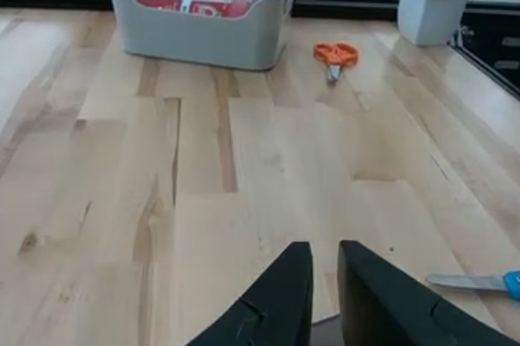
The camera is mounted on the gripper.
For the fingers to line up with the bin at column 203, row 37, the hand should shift 9.9 cm left.
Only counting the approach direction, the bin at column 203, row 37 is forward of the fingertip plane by 42.5 cm.
